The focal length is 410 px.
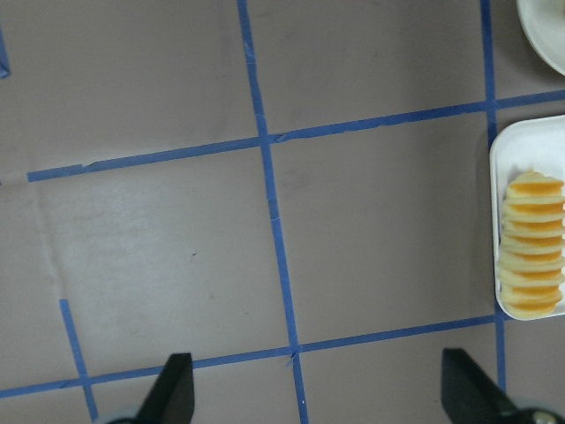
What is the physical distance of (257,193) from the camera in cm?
43.2

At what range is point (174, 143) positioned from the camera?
1.378 feet

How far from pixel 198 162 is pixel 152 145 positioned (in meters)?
0.049

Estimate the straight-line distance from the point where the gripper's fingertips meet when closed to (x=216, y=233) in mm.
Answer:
294

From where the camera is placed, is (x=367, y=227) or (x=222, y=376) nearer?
(x=367, y=227)

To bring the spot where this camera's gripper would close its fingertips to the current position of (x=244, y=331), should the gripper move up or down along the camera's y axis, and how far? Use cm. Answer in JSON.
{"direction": "down", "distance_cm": 7.6}

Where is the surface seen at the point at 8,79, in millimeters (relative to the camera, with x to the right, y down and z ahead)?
(-273, -132, 403)

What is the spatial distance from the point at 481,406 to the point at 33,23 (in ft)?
1.552

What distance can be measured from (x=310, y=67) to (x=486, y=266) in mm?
289

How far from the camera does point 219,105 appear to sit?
0.414 m

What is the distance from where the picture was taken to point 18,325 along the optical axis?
0.452 meters

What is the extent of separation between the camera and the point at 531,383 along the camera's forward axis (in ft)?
1.591

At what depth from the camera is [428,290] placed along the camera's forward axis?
0.458 metres

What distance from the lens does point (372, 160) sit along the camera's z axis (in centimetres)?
42.8

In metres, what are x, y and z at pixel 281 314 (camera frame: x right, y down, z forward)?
(-0.003, 0.113, 0.459)

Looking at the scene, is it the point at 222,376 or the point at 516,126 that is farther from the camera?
the point at 222,376

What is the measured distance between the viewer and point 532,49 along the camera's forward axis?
0.411 meters

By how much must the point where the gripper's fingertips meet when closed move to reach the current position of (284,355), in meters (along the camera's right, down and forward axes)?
(-0.011, 0.105, 0.309)

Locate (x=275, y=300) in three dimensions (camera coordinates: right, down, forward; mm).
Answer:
(-9, 97, 456)

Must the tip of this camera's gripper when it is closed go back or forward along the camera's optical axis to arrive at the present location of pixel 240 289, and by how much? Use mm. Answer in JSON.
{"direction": "forward", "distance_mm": 292}

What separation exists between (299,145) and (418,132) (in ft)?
0.404

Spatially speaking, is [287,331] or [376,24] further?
[287,331]

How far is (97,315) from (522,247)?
454 millimetres

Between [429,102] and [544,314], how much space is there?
0.252 meters

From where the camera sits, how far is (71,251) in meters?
0.438
